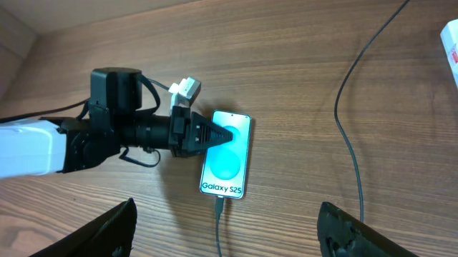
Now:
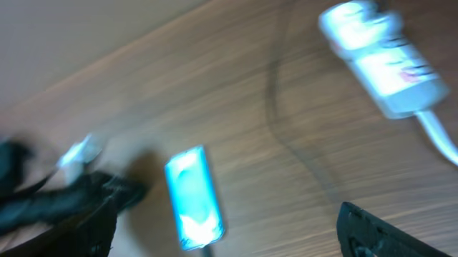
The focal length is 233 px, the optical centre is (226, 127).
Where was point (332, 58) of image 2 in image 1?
[436, 70]
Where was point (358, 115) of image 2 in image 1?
[441, 134]
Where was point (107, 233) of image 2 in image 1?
on the gripper
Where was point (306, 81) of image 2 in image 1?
[397, 84]
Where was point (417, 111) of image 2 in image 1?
out of view
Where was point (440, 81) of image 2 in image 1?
out of view
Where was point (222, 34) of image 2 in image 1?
[326, 12]
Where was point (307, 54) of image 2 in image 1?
[409, 58]
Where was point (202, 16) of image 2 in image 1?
out of view
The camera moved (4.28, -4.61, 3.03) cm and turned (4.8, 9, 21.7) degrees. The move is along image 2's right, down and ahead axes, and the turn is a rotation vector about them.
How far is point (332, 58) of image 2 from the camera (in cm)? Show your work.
Match in image 1: (436, 70)
Lens distortion: small
With the camera's turn undone = (436, 70) rotated by (-4.8, -9, -21.7) degrees = (347, 37)
Shift in y = 37 - 58 = -21 px
Pixels from centre = 37 - 127 = -90 px
Depth = (focal length × move down - pixels from centre × move ahead) / shift = (233 × (-4.61) - (-90) × 3.03) / (-21) = (-1074.13 - (-272.7)) / (-21) = -801.43 / (-21) = 38.2 cm
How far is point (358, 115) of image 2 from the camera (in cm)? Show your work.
Match in image 1: (441, 134)
Lens distortion: small
With the camera's turn undone = (441, 134) rotated by (-4.8, -9, -21.7) degrees = (374, 87)
Shift in y = 87 - 115 = -28 px
Pixels from centre = 87 - 127 = -40 px
Depth = (focal length × move down - pixels from centre × move ahead) / shift = (233 × (-4.61) - (-40) × 3.03) / (-28) = (-1074.13 - (-121.2)) / (-28) = -952.93 / (-28) = 34.0 cm
